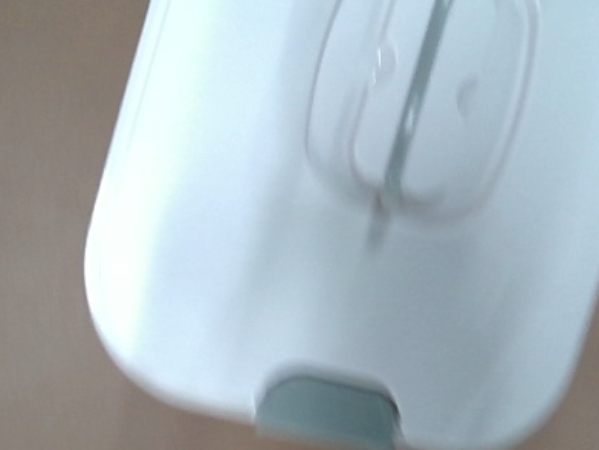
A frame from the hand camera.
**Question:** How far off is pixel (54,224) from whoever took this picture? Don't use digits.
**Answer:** Thirty-seven centimetres.

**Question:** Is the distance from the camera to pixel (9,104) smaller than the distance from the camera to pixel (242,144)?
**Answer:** Nope.

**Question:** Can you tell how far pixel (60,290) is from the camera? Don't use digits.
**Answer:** Thirty-eight centimetres.

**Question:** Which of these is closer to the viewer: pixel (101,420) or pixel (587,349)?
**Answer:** Pixel (101,420).

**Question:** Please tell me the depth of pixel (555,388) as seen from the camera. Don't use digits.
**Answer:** Twenty-nine centimetres.

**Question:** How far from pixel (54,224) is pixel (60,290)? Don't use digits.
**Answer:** Four centimetres.

